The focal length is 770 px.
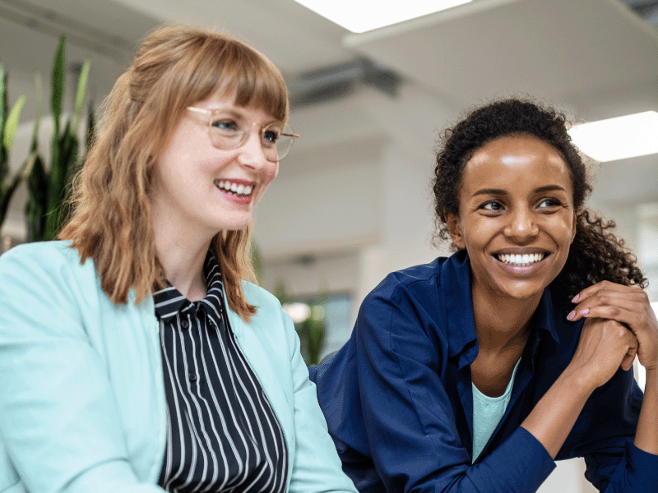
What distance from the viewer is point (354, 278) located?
10.4 metres

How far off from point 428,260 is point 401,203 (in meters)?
0.61

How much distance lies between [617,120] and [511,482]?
190 inches

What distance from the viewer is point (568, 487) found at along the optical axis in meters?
2.84

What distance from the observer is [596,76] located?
5005mm

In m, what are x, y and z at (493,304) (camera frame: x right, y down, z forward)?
(0.32, 0.11, 1.48)

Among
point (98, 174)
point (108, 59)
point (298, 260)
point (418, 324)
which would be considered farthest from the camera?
point (298, 260)

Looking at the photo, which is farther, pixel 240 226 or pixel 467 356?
pixel 467 356

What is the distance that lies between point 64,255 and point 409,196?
555 cm

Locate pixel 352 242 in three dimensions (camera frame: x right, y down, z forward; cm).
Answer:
(23, -4, 744)

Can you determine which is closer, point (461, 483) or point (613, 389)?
point (461, 483)

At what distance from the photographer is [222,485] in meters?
1.01

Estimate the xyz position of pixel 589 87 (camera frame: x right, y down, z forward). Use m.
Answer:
(1.79, -1.10, 5.20)

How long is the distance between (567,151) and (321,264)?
9475mm

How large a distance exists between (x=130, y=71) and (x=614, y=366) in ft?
3.03

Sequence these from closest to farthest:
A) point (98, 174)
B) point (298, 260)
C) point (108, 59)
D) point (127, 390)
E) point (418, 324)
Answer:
1. point (127, 390)
2. point (98, 174)
3. point (418, 324)
4. point (108, 59)
5. point (298, 260)

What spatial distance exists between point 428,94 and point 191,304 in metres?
5.04

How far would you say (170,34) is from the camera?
1191 millimetres

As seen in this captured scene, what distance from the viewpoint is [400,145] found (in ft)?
21.7

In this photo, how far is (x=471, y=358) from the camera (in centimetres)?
144

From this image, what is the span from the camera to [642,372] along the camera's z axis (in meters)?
1.48

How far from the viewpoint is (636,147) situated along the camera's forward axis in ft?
19.3

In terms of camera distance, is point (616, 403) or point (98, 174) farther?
point (616, 403)
